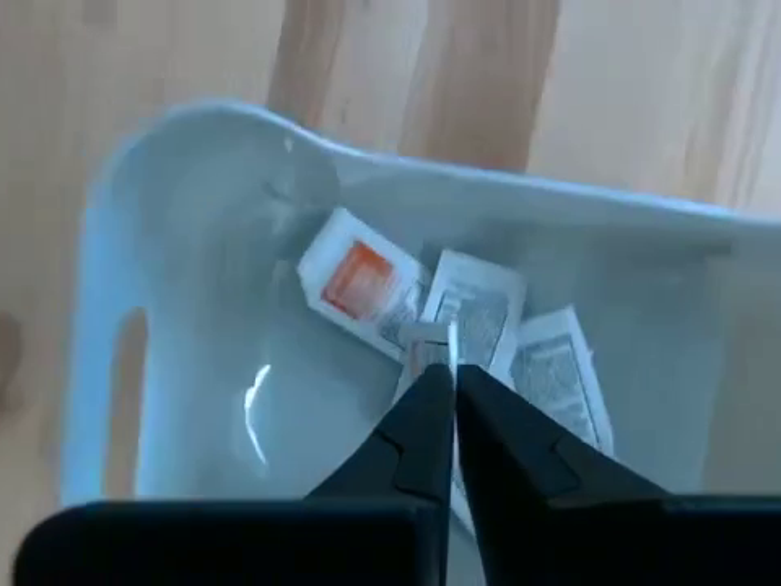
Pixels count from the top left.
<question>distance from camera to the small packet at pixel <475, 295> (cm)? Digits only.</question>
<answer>17.2</answer>
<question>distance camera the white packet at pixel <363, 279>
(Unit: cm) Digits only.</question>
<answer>16.5</answer>
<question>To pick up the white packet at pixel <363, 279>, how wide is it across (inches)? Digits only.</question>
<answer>1.6</answer>
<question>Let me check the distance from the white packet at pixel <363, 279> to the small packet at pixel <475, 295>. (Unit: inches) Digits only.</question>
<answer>1.5</answer>
